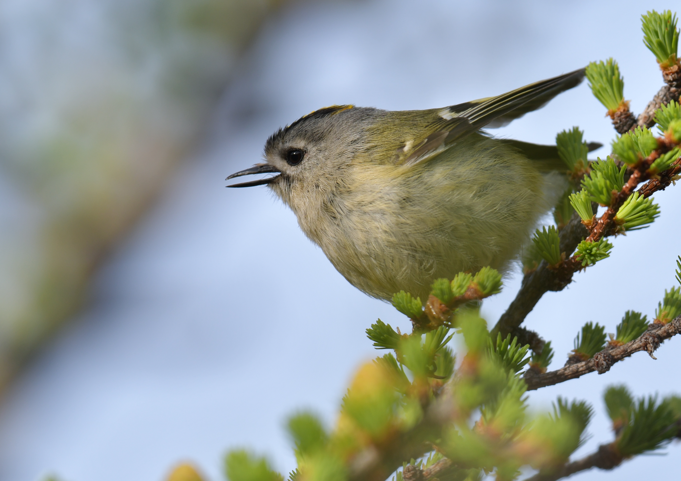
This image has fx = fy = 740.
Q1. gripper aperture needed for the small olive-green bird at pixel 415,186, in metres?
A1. 0.041 metres

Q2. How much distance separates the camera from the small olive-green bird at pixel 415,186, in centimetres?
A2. 15.8 centimetres

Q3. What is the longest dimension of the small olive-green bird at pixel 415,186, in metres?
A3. 0.082 metres

